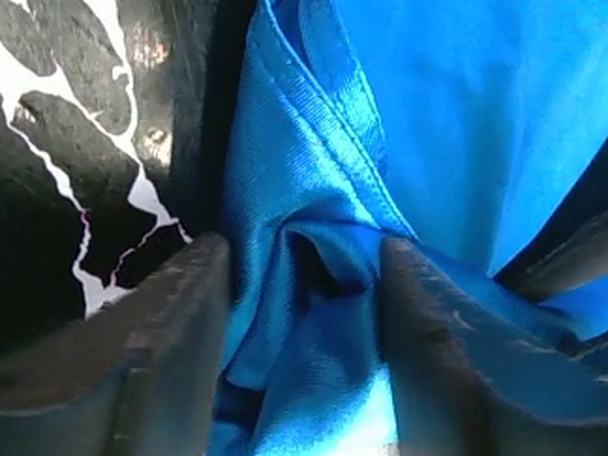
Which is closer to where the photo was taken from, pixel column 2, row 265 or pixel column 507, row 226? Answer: pixel column 2, row 265
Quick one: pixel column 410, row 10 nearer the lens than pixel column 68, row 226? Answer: no
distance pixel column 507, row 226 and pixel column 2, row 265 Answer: 5.8 inches
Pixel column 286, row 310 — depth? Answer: 5.8 inches
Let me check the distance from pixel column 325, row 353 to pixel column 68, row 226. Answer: 2.1 inches
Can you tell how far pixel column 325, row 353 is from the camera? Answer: 5.7 inches
